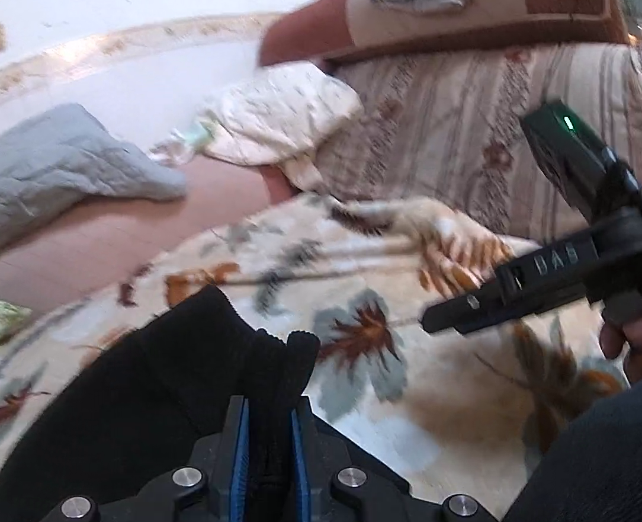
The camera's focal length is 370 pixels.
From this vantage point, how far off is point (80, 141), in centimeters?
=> 53.8 centimeters
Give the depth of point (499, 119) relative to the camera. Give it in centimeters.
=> 48.3 centimeters
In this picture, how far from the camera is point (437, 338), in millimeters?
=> 291 millimeters
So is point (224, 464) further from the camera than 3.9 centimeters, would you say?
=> Yep
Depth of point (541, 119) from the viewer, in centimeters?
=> 17.1 centimeters
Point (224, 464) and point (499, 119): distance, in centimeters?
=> 57.4 centimeters
